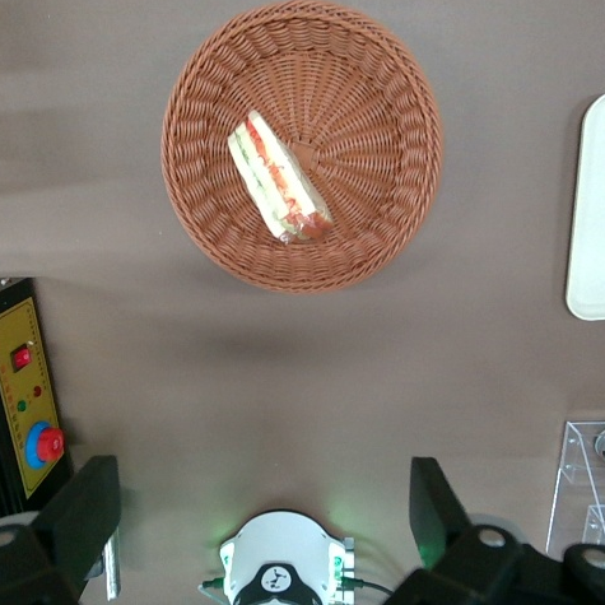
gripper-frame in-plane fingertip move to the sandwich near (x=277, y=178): left 1.4 centimetres, up 12.1 centimetres
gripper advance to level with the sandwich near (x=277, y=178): 34.4 centimetres
